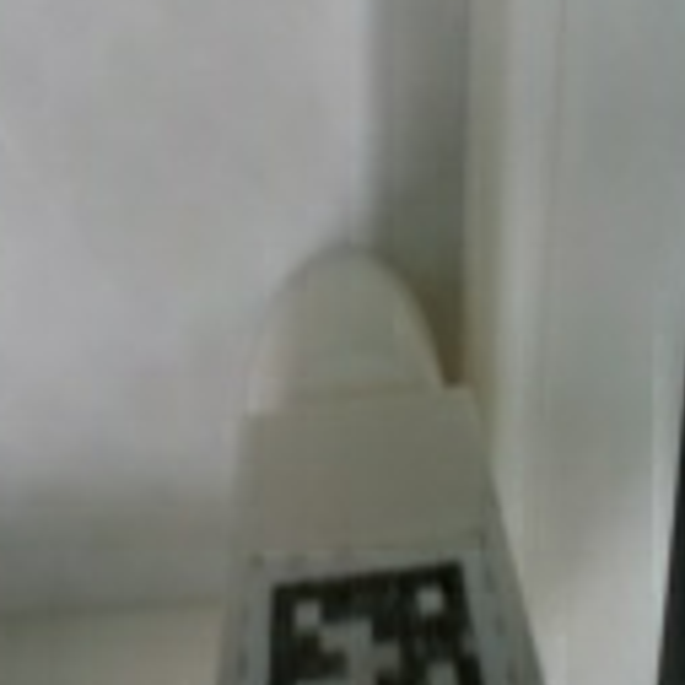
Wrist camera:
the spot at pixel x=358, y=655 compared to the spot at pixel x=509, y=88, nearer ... The spot at pixel x=358, y=655
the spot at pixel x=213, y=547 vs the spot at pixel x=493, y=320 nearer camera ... The spot at pixel x=493, y=320
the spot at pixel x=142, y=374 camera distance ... 5 inches
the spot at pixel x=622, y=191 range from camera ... 4 inches
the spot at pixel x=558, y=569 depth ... 5 inches
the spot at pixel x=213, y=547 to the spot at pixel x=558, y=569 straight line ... 2 inches
